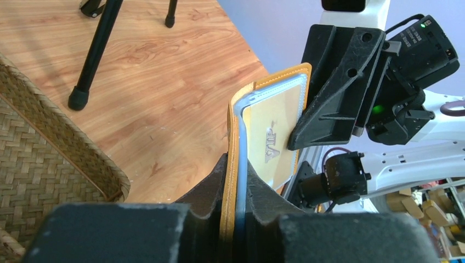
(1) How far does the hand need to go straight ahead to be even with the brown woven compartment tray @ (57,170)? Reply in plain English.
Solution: For the fingertips to be even with the brown woven compartment tray, the arm must advance 4.0 centimeters.
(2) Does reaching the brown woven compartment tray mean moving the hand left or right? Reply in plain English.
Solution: The side of the gripper that the brown woven compartment tray is on is the left.
